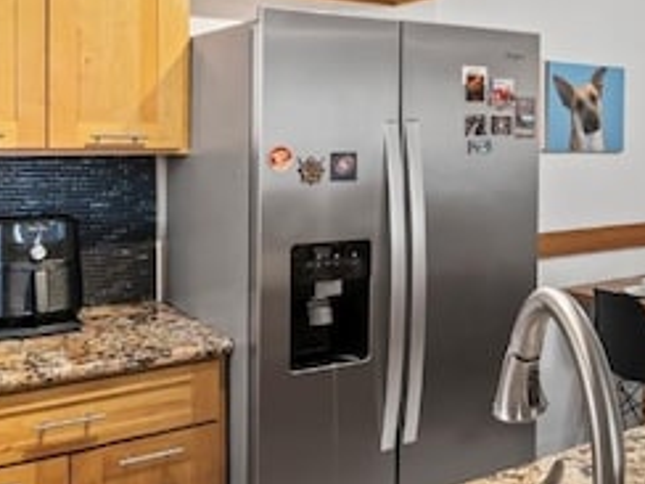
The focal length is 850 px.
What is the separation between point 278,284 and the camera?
2334 mm

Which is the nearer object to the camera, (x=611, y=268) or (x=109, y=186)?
(x=109, y=186)

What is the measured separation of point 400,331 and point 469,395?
355mm

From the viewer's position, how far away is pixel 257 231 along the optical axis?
7.57 ft

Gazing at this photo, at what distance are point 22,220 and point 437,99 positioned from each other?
123 cm

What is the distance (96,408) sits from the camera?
229 cm

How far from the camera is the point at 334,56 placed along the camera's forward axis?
2.34 metres

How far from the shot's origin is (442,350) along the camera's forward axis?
260 cm

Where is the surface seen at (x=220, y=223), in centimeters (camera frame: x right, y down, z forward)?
(-28, -6, 250)

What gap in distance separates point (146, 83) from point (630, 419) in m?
2.69

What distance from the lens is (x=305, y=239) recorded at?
2.36m

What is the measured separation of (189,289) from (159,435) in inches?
20.0

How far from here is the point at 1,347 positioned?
242 centimetres

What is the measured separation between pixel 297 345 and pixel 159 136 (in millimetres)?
735

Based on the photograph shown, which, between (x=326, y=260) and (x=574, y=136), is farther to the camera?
(x=574, y=136)

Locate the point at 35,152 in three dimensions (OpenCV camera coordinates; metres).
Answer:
(-0.76, -0.25, 2.44)

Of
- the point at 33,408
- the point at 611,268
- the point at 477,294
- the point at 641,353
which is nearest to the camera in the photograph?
the point at 33,408

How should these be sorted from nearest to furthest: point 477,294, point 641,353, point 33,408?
point 33,408
point 477,294
point 641,353

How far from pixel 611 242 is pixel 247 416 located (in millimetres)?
2177

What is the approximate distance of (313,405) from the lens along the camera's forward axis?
242 cm

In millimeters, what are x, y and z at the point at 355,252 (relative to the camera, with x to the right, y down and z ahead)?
(104, 27, 2455)

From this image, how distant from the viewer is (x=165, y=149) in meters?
2.59

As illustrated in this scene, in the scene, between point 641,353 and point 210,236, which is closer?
point 210,236
